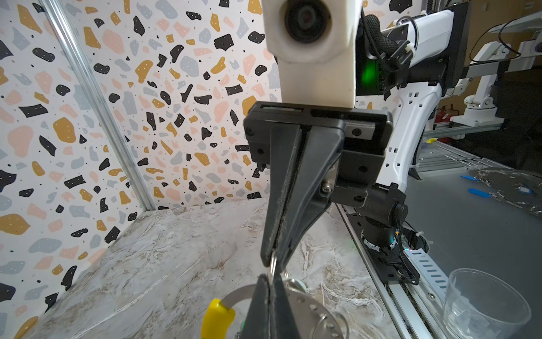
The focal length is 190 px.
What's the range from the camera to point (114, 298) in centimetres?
43.0cm, roughly.
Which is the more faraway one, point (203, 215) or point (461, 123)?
My answer is point (461, 123).
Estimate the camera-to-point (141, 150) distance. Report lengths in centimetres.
It's roughly 71.0cm from the lens.
